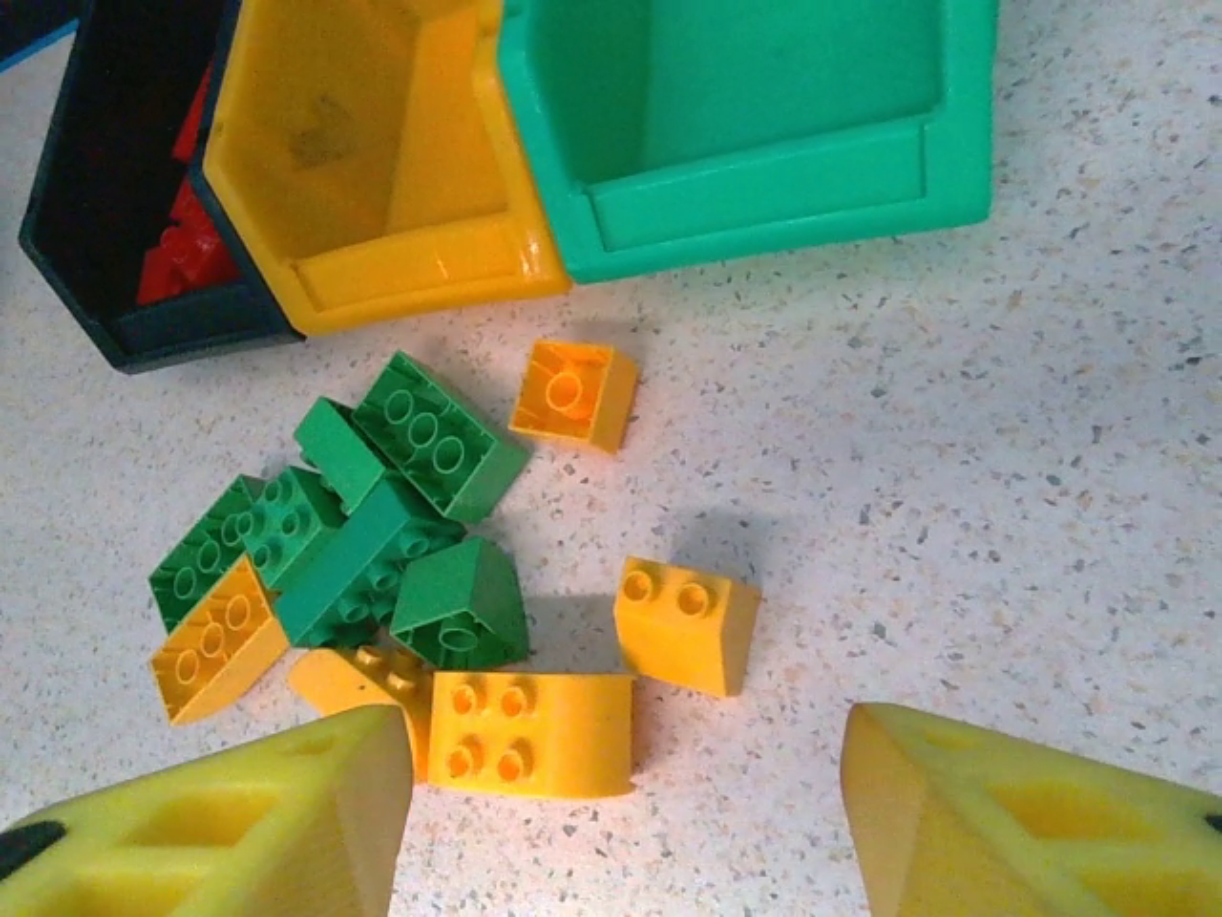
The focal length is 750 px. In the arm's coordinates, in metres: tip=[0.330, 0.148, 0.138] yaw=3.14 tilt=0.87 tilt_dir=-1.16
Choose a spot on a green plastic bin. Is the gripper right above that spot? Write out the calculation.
Green plastic bin: at (694, 132)
Going straight down, the gripper lands at: (827, 723)
Offset right in the picture ≈ -0.025 m
Offset up in the picture ≈ 0.196 m
Picture right, in the arm's axes = (cos(yaw), sin(yaw)) = (cos(3.14), sin(3.14)) = (-1.000, 0.002)
Picture up, in the arm's axes = (-sin(yaw), cos(yaw)) = (-0.002, -1.000)
Move = offset right · picture right + offset up · picture up = -0.025 · (-1.000, 0.002) + 0.196 · (-0.002, -1.000) = (0.025, -0.196) m
Target = tip + move = (0.330, 0.148) + (0.025, -0.196) = (0.355, -0.048) m
Length of the move = √(0.025² + (-0.196)²) = 0.198 m
Lined up (within 0.02 m)? 0.198 ≥ 0.02, so no
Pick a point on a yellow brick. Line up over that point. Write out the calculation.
Yellow brick: at (684, 621)
Going straight down, the gripper lands at: (827, 723)
Offset right in the picture ≈ -0.028 m
Offset up in the picture ≈ 0.025 m
Picture right, in the arm's axes = (cos(yaw), sin(yaw)) = (cos(3.14), sin(3.14)) = (-1.000, 0.002)
Picture up, in the arm's axes = (-sin(yaw), cos(yaw)) = (-0.002, -1.000)
Move = offset right · picture right + offset up · picture up = -0.028 · (-1.000, 0.002) + 0.025 · (-0.002, -1.000) = (0.028, -0.025) m
Target = tip + move = (0.330, 0.148) + (0.028, -0.025) = (0.358, 0.123) m
Length of the move = √(0.028² + (-0.025)²) = 0.038 m
Lined up to begin with (within 0.02 m)? 0.038 ≥ 0.02, so no
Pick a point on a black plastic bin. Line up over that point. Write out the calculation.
Black plastic bin: at (107, 180)
Going straight down, the gripper lands at: (827, 723)
Offset right in the picture ≈ -0.285 m
Offset up in the picture ≈ 0.233 m
Picture right, in the arm's axes = (cos(yaw), sin(yaw)) = (cos(3.14), sin(3.14)) = (-1.000, 0.002)
Picture up, in the arm's axes = (-sin(yaw), cos(yaw)) = (-0.002, -1.000)
Move = offset right · picture right + offset up · picture up = -0.285 · (-1.000, 0.002) + 0.233 · (-0.002, -1.000) = (0.285, -0.234) m
Target = tip + move = (0.330, 0.148) + (0.285, -0.234) = (0.615, -0.086) m
Length of the move = √(0.285² + (-0.234)²) = 0.369 m
Lined up to begin with (within 0.02 m)? 0.369 ≥ 0.02, so no
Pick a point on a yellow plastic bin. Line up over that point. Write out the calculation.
Yellow plastic bin: at (367, 170)
Going straight down, the gripper lands at: (827, 723)
Offset right in the picture ≈ -0.164 m
Offset up in the picture ≈ 0.220 m
Picture right, in the arm's axes = (cos(yaw), sin(yaw)) = (cos(3.14), sin(3.14)) = (-1.000, 0.002)
Picture up, in the arm's axes = (-sin(yaw), cos(yaw)) = (-0.002, -1.000)
Move = offset right · picture right + offset up · picture up = -0.164 · (-1.000, 0.002) + 0.220 · (-0.002, -1.000) = (0.164, -0.220) m
Target = tip + move = (0.330, 0.148) + (0.164, -0.220) = (0.494, -0.072) m
Length of the move = √(0.164² + (-0.220)²) = 0.274 m
Lined up to begin with (within 0.02 m)? 0.274 ≥ 0.02, so no
